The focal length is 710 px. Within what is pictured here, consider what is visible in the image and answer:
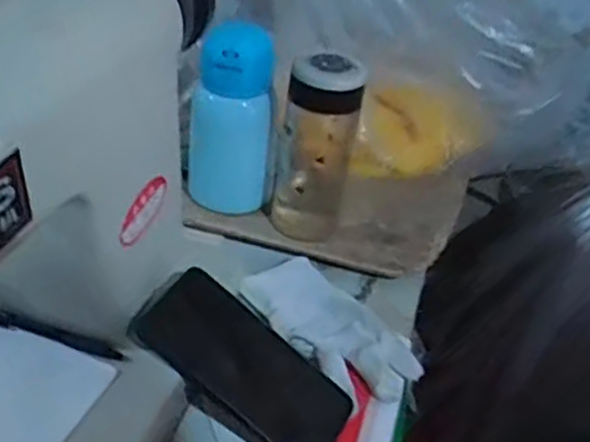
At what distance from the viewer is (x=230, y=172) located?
687 millimetres

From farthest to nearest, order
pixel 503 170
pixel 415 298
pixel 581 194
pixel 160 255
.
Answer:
pixel 503 170 → pixel 581 194 → pixel 415 298 → pixel 160 255

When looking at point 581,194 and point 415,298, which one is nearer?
point 415,298

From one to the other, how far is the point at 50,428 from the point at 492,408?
0.702 metres

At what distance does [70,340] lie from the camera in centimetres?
51.1

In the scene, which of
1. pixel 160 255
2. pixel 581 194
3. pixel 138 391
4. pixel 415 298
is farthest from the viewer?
pixel 581 194

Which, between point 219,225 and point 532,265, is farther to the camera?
point 532,265

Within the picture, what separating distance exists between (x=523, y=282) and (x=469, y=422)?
9.18 inches

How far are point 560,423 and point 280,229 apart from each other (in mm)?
401

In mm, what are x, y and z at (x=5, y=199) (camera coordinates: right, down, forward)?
(-139, -10, 337)

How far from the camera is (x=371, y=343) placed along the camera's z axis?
0.586 metres

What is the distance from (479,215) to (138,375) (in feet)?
2.185

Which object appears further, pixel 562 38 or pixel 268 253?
pixel 562 38

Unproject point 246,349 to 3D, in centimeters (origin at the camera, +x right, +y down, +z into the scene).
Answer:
(-3.5, 9.4, 51.5)

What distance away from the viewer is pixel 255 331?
539 millimetres

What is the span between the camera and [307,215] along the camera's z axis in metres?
0.686

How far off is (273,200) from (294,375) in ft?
0.677

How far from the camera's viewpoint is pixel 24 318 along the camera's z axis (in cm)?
51.3

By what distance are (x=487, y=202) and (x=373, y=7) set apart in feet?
1.087

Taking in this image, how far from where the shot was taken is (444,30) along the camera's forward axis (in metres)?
0.854

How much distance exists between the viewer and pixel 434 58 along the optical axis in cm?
86.4

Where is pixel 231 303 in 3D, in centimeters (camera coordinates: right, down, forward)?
(-4.9, 6.3, 54.2)

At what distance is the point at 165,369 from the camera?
0.506 m
